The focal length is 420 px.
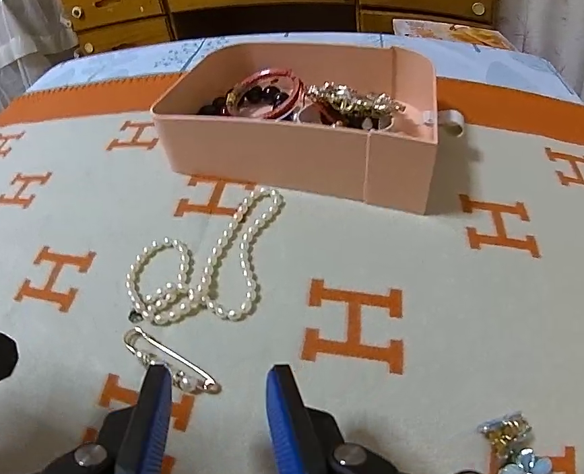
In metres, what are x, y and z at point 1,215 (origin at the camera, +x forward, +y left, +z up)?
(0.263, 0.224, 0.021)

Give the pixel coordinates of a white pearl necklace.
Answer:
[210,271]

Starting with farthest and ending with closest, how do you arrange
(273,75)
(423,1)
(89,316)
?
1. (423,1)
2. (273,75)
3. (89,316)

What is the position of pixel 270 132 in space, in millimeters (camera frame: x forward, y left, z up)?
(224, 11, 58)

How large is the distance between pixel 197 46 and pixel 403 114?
28.3 centimetres

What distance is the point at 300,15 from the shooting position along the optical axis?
3.113ft

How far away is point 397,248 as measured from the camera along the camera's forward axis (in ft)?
0.70

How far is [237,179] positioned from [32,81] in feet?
3.92

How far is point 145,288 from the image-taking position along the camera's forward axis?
0.20 metres

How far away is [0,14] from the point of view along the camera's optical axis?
2.899ft

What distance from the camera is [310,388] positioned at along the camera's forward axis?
16.5cm

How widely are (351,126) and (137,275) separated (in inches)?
6.82

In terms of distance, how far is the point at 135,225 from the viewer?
24.0 centimetres

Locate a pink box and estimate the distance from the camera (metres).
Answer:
(283, 169), 0.241 metres

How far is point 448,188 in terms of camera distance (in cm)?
24.5

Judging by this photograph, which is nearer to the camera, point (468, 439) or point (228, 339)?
point (468, 439)

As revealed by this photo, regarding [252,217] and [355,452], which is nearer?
[355,452]

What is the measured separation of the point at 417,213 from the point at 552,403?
128 mm

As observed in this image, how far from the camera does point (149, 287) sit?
20.6 cm
